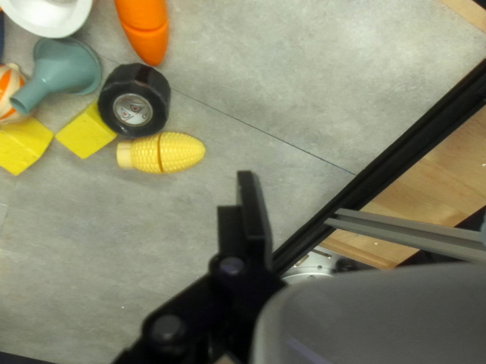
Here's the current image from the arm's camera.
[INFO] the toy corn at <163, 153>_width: 4 cm
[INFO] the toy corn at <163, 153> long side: 8 cm
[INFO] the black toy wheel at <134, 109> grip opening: 5 cm
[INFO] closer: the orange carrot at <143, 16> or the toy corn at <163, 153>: the orange carrot
